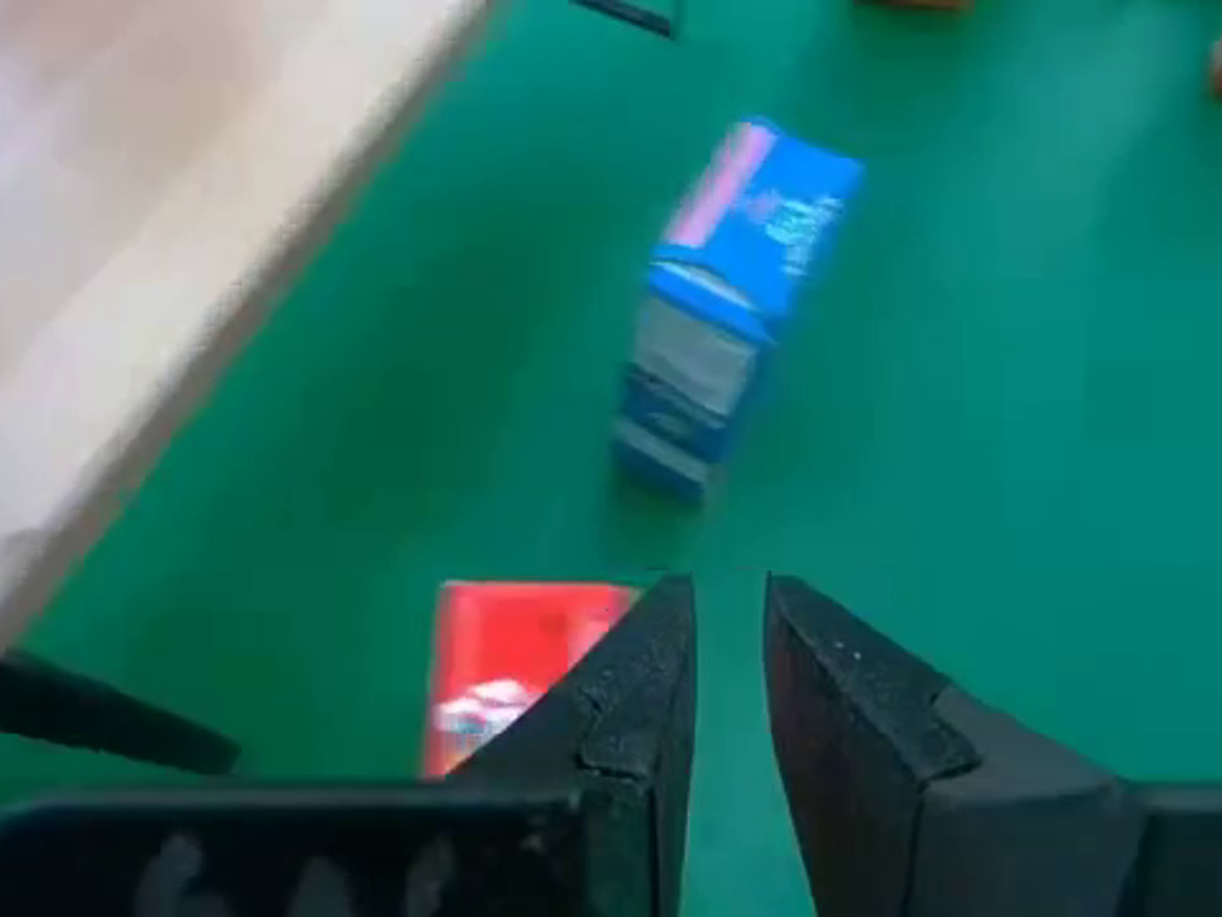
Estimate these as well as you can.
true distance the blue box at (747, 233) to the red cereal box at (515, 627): 122 mm
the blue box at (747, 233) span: 130 mm
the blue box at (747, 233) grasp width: 38 mm
